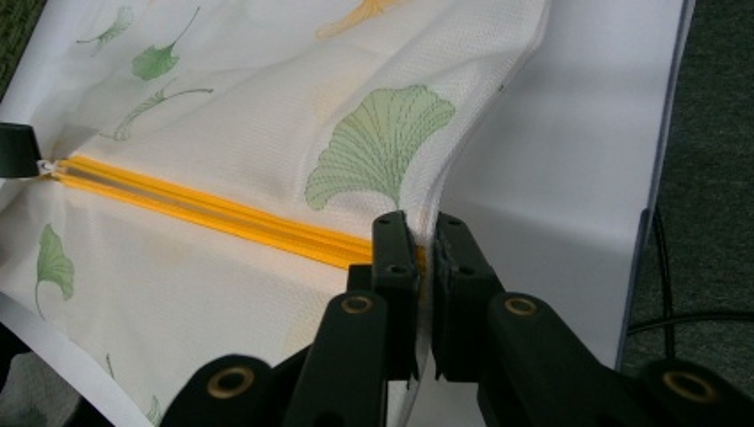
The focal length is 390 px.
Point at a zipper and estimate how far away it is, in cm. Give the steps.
Position in the image: (205, 209)
Edge pixels: (210, 228), (219, 197)
Size in the image = √((219 − 210)² + (228 − 197)²) = 32 px
Real size ≈ 1.4 cm
Depth = focal length × real size / size in the image = 390 × 1.4 / 32 = 17.1 cm
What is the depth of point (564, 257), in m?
0.115
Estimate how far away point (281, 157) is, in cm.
16.1
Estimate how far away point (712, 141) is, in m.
0.634
